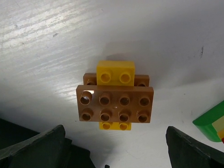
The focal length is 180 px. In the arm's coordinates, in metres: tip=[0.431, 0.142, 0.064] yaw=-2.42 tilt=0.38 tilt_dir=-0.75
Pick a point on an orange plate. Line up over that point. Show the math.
Orange plate: pixel (115, 103)
Where the gripper would land: (115, 123)
Gap right in the image ≈ -0.001 m
Gap up in the image ≈ 0.021 m
Image right, in the arm's axes = (cos(yaw), sin(yaw)) = (cos(-2.42), sin(-2.42)) = (-0.751, -0.661)
Image up, in the arm's axes = (-sin(yaw), cos(yaw)) = (0.661, -0.751)
Move = gap right × image right + gap up × image up = -0.001 × (-0.751, -0.661) + 0.021 × (0.661, -0.751) = (0.015, -0.015) m
Target = tip + move = (0.431, 0.142) + (0.015, -0.015) = (0.446, 0.127) m
Distance to move = √(0.015² + (-0.015)²) = 0.021 m
Lined up before moving (within 0.02 m)? 0.021 ≥ 0.02, so no
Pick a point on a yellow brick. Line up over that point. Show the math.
Yellow brick: pixel (115, 71)
Where the gripper would land: (115, 123)
Gap right in the image ≈ 0.000 m
Gap up in the image ≈ 0.044 m
Image right, in the arm's axes = (cos(yaw), sin(yaw)) = (cos(-2.42), sin(-2.42)) = (-0.751, -0.661)
Image up, in the arm's axes = (-sin(yaw), cos(yaw)) = (0.661, -0.751)
Move = gap right × image right + gap up × image up = 0.000 × (-0.751, -0.661) + 0.044 × (0.661, -0.751) = (0.029, -0.033) m
Target = tip + move = (0.431, 0.142) + (0.029, -0.033) = (0.460, 0.109) m
Distance to move = √(0.029² + (-0.033)²) = 0.044 m
Lined up before moving (within 0.02 m)? 0.044 ≥ 0.02, so no
